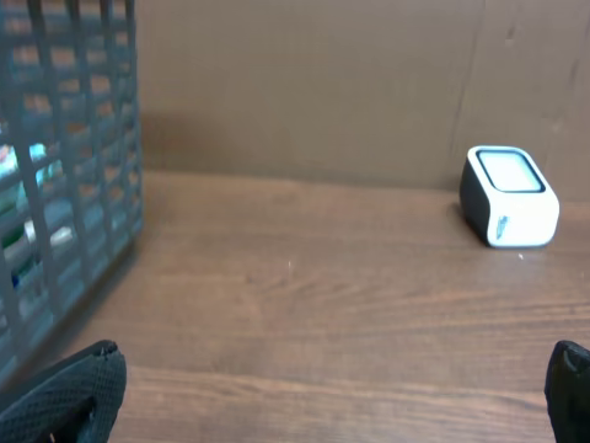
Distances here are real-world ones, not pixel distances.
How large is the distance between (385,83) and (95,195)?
40.8 centimetres

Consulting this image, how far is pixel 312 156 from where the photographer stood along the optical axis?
0.628 metres

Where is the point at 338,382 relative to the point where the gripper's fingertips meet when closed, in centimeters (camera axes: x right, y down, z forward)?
(2.6, 8.7, 20.5)

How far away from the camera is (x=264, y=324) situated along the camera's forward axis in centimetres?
35.3

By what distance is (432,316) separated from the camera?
36.0cm

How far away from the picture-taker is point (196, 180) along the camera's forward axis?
2.051ft

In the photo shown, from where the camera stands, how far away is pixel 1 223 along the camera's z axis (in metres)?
0.235

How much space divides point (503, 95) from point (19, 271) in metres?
0.581

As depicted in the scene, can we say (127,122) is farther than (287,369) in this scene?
Yes

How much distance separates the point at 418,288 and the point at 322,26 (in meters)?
0.370

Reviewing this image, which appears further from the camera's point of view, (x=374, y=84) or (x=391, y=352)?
(x=374, y=84)

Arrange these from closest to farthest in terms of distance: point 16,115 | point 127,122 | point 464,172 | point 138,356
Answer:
point 16,115 → point 138,356 → point 127,122 → point 464,172

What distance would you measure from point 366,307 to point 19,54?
0.311 meters

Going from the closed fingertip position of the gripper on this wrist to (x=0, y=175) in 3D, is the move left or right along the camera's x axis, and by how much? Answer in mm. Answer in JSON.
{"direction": "left", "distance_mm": 166}

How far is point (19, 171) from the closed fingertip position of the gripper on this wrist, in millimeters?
228

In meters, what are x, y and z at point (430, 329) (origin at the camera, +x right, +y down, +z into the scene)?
(0.122, 0.096, 0.347)

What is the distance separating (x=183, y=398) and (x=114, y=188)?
0.183 metres

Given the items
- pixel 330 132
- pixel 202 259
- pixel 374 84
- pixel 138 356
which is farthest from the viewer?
pixel 330 132

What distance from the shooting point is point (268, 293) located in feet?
1.281

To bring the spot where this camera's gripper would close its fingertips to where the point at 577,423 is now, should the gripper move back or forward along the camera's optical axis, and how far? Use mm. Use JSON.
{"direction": "back", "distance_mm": 21}

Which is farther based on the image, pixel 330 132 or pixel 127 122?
pixel 330 132

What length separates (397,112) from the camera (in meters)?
0.574

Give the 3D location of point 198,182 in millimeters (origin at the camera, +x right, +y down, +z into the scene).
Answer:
(-143, -58, 616)

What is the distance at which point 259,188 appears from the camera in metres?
0.603

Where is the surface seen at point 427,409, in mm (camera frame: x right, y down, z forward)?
(95, 134, 277)

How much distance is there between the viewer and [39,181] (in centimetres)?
26.1

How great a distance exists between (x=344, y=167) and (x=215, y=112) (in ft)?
0.703
